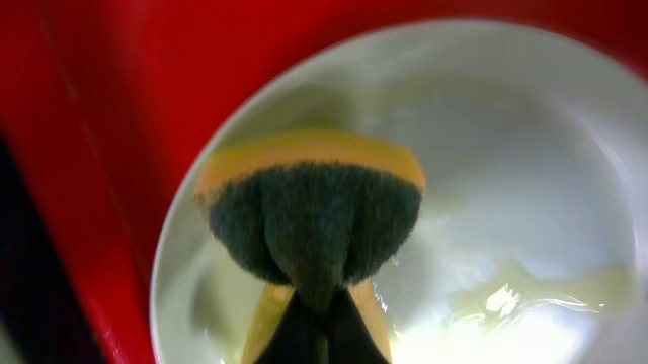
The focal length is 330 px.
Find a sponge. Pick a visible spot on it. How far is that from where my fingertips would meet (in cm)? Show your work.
Where the fingertips would meet: pixel (321, 298), depth ≈ 9.5 cm
Sponge: pixel (309, 193), depth ≈ 8.0 cm
Forward = object depth − fingertip depth = 8.0 − 9.5 = -1.5 cm
Right of the fingertips ≈ -0.3 cm
Down from the fingertips ≈ -3.1 cm
Total distance = √(forward² + right² + down²) = √((-1.5)² + (-0.3)² + (-3.1)²) = 3.5 cm
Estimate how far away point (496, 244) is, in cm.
11.8
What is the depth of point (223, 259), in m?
0.117
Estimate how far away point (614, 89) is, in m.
0.108
